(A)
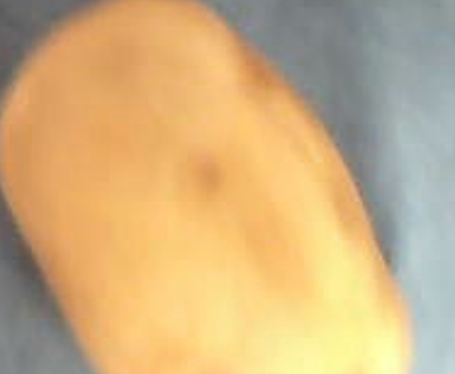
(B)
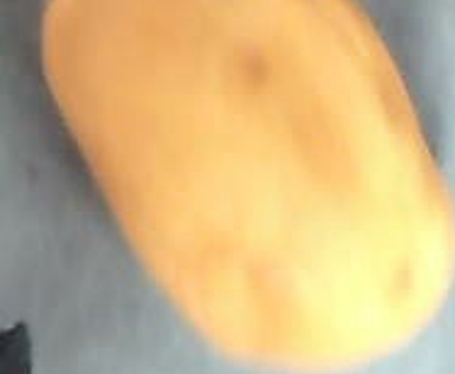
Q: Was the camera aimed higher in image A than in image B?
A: yes
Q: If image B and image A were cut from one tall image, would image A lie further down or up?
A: up
